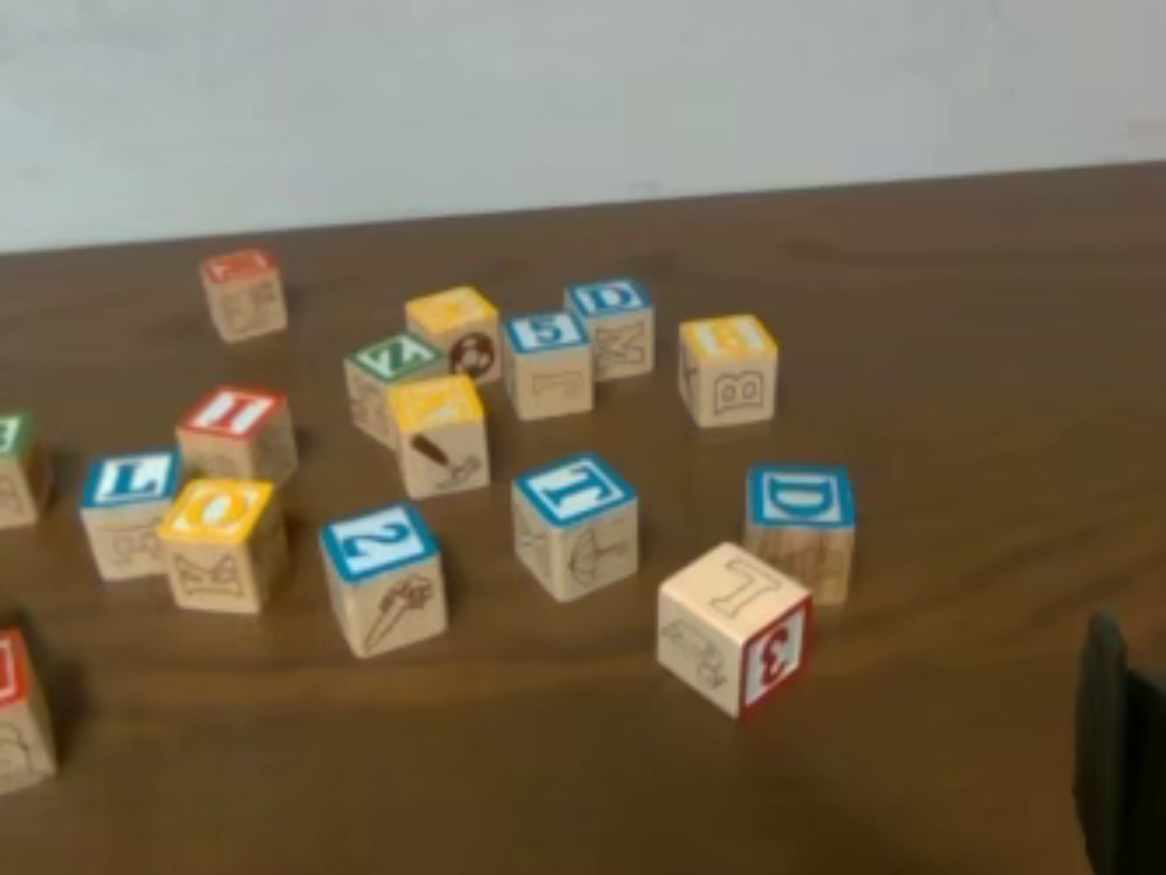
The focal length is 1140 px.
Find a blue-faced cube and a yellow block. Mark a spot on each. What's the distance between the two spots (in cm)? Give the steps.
Blue-faced cube: pixel (575, 498), depth ~ 35.0 cm
Yellow block: pixel (218, 505), depth ~ 35.4 cm
Gap across the image ~ 11.1 cm
Depth gap = 35.4 - 35.0 = 0.4 cm
Distance = sqrt(gap across the image**2 + depth gap**2) = sqrt(11.1**2 + 0.4**2) = 11.1 cm
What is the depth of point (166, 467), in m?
0.374
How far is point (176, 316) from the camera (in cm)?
53.7
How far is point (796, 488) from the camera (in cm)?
34.2
